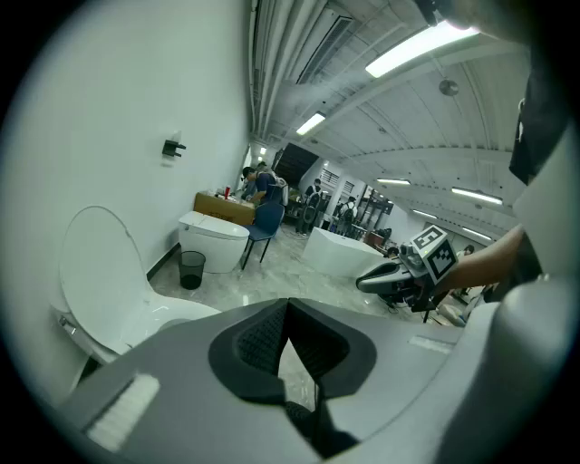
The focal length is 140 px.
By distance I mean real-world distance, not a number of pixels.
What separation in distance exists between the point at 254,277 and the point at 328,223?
3540 mm

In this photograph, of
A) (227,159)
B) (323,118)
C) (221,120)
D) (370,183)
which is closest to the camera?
(221,120)

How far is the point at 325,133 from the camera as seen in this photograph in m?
3.10

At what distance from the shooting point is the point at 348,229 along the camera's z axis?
173.06 inches

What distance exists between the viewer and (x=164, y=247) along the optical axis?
103.5cm

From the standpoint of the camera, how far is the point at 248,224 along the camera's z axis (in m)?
1.85

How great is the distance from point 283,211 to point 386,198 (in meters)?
4.97

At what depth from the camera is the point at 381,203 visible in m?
4.76

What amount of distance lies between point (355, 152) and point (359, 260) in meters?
3.27

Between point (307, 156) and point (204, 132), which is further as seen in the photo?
point (307, 156)

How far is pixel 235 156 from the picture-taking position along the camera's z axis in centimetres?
300.0

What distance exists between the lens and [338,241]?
2.18 meters

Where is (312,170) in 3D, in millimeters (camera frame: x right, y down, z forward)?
(795, -2291, 4929)

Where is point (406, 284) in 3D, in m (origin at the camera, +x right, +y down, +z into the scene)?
(0.193, 0.089, 0.182)

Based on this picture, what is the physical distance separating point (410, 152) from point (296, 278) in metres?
3.56

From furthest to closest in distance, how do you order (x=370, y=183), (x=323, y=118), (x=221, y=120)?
(x=370, y=183), (x=323, y=118), (x=221, y=120)

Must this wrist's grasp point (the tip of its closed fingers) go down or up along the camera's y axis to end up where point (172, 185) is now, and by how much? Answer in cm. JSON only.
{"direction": "up", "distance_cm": 45.1}

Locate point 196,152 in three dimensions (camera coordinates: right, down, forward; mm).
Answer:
(-998, -825, 1157)

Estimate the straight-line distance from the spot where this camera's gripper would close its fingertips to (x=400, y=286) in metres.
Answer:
0.19

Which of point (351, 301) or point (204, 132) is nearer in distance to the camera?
point (204, 132)

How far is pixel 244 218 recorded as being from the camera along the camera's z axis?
1.81 m

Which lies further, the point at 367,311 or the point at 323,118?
the point at 323,118

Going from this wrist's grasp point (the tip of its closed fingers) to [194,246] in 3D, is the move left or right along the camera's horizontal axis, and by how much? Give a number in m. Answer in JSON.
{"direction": "left", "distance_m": 0.887}

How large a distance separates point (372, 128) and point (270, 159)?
3.69 metres

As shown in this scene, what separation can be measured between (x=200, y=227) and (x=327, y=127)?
3410mm

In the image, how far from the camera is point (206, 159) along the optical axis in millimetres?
1470

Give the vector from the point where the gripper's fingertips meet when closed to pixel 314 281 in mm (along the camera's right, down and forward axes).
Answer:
(309, 650, 1724)
